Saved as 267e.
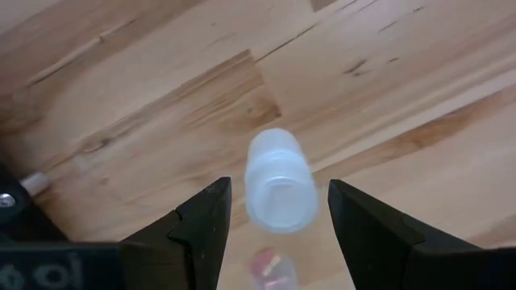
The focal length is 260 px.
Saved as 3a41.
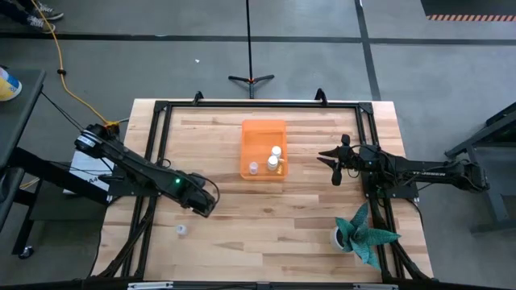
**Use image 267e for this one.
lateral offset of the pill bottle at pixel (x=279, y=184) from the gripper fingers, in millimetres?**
left 2

